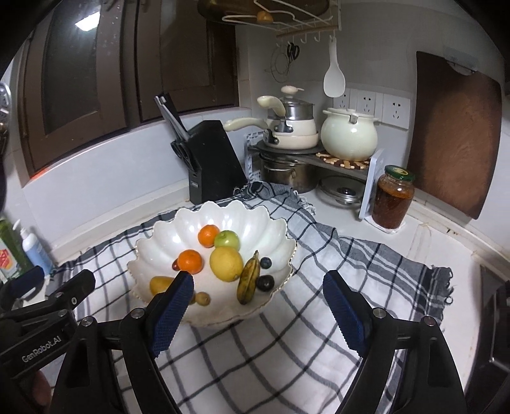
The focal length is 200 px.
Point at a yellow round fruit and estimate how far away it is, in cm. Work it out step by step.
Pixel: (225, 260)
Edges: (226, 246), (226, 281)
Size in the image = 281 - 246 = 35 px
Real size ≈ 5.7 cm
Distance = focal length * real size / size in the image = 200 * 5.7 / 35 = 32.6 cm
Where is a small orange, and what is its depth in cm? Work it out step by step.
Pixel: (207, 231)
Edges: (203, 245), (212, 224)
Size in the image = sqrt((212 - 203)^2 + (245 - 224)^2) = 23 px
Real size ≈ 4.6 cm
Distance = focal length * real size / size in the image = 200 * 4.6 / 23 = 40.0 cm
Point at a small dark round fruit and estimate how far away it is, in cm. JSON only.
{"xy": [264, 282], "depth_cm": 28.2}
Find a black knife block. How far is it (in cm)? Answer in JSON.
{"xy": [218, 175], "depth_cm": 51.2}
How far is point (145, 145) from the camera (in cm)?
44.6
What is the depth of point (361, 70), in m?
0.40
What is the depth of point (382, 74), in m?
0.36
